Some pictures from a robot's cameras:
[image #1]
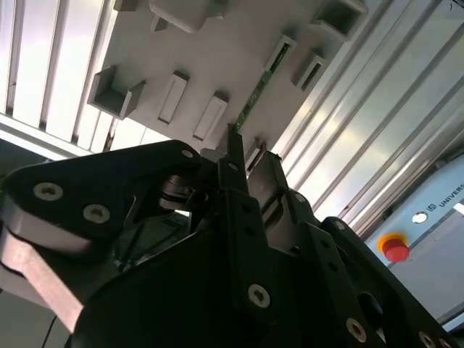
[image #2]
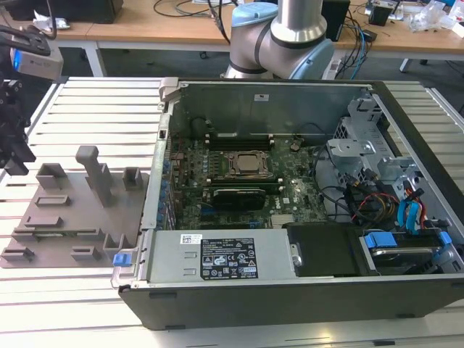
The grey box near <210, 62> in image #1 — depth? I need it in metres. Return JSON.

{"answer_m": 0.293}

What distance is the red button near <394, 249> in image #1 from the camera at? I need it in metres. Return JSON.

{"answer_m": 0.350}

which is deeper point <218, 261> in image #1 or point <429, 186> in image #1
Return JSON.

{"answer": "point <429, 186> in image #1"}

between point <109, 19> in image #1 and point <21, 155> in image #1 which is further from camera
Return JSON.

{"answer": "point <21, 155> in image #1"}

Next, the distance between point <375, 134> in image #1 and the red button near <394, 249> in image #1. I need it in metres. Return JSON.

{"answer_m": 0.144}

